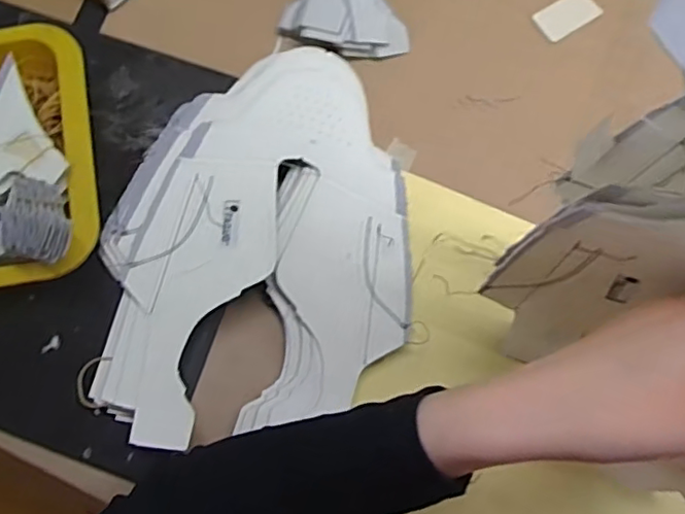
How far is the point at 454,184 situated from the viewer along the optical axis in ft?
1.67

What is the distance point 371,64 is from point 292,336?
0.24m

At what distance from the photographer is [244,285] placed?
0.43 metres

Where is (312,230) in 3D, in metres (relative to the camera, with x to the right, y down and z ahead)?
(-0.022, -0.020, 0.456)

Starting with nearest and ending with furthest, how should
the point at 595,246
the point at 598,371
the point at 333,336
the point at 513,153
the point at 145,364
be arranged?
the point at 598,371 < the point at 595,246 < the point at 145,364 < the point at 333,336 < the point at 513,153

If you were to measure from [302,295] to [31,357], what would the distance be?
191 mm

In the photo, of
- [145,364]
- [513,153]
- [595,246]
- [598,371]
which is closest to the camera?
[598,371]

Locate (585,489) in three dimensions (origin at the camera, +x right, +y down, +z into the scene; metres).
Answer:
(0.167, 0.161, 0.449)

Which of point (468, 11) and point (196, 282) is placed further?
point (468, 11)

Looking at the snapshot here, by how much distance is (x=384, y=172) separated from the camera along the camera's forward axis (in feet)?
1.57

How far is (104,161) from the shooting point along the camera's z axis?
472 mm

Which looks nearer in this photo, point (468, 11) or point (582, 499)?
point (582, 499)

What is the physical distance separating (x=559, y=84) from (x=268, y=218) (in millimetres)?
273

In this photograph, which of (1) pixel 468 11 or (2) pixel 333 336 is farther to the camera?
(1) pixel 468 11

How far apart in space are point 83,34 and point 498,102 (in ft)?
1.14

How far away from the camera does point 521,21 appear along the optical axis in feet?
1.80

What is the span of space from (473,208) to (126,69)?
29.7 cm

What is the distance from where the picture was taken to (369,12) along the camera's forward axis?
1.689 ft

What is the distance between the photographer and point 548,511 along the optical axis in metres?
0.45

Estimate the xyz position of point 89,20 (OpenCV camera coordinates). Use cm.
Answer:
(-21.6, -20.2, 52.0)

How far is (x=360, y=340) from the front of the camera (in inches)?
17.64

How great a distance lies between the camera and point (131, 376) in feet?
1.32

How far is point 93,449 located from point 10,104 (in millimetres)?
236
